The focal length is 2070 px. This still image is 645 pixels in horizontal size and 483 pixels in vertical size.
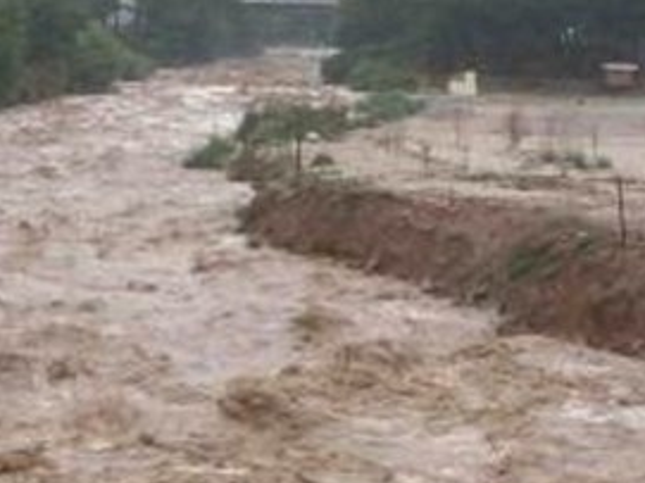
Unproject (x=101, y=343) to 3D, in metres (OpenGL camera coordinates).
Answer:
(-2.76, -1.28, -25.86)

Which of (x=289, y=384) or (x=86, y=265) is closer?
(x=289, y=384)

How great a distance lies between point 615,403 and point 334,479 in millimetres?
5252

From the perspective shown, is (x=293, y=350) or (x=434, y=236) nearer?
(x=293, y=350)

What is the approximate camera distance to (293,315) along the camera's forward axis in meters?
28.5

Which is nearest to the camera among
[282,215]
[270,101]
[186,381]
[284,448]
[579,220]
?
[284,448]

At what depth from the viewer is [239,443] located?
20.3m

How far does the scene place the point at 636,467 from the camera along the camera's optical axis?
2001 cm

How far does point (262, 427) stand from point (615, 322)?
7434mm

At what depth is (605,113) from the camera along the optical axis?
70755 millimetres

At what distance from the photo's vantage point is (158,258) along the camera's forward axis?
34.7m

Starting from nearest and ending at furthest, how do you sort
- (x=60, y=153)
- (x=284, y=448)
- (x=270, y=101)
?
1. (x=284, y=448)
2. (x=60, y=153)
3. (x=270, y=101)

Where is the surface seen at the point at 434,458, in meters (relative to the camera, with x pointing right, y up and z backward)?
(1.10, -2.12, -20.31)

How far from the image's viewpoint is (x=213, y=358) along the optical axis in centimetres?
2546

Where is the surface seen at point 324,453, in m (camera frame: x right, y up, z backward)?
(0.02, -2.04, -19.96)

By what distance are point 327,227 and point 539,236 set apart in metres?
6.21

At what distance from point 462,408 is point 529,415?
0.82 m

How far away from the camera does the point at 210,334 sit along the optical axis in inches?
1074

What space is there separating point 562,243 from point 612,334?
9.93 ft

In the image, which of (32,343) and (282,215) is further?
(282,215)

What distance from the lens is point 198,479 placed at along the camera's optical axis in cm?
1845

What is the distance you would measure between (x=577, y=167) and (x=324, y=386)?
71.2 feet

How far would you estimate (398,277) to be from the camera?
32.4 metres
